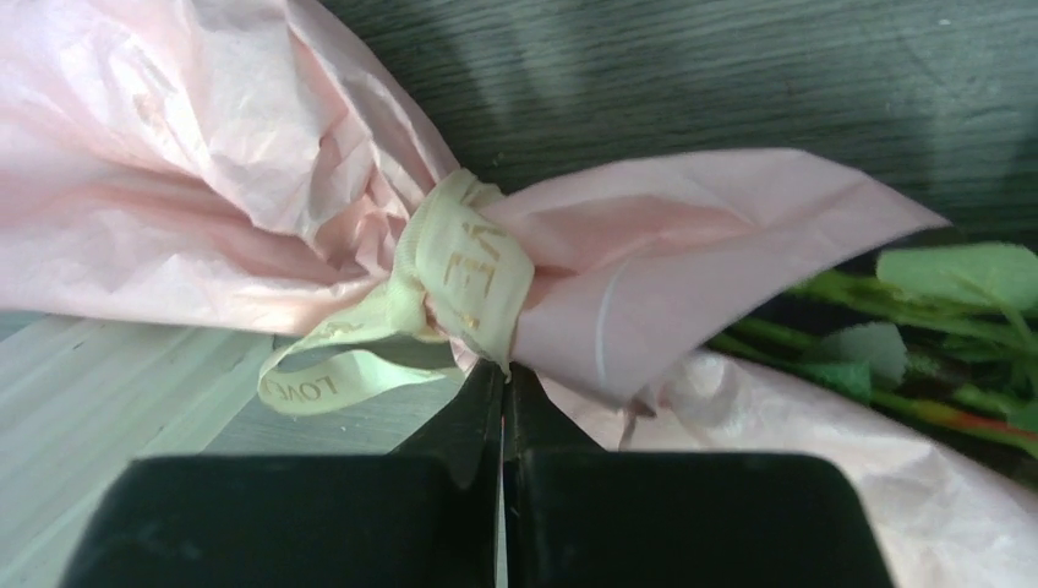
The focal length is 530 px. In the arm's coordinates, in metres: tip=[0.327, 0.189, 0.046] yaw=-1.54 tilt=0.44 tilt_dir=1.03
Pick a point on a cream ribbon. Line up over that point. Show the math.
Cream ribbon: at (463, 266)
Spot straight below the gripper: (541, 297)
Gap right in the image ≈ -0.007 m
Gap up in the image ≈ 0.035 m
Image right, in the arm's axes = (cos(yaw), sin(yaw)) = (cos(-1.54), sin(-1.54)) = (0.031, -1.000)
Image up, in the arm's axes = (-sin(yaw), cos(yaw)) = (1.000, 0.031)
Move = gap right × image right + gap up × image up = -0.007 × (0.031, -1.000) + 0.035 × (1.000, 0.031) = (0.035, 0.008) m
Goal = tip + move = (0.327, 0.189) + (0.035, 0.008) = (0.362, 0.197) m
Length of the move = √(0.035² + 0.008²) = 0.036 m
Lined up before the move (within 0.02 m)? 0.036 ≥ 0.02, so no
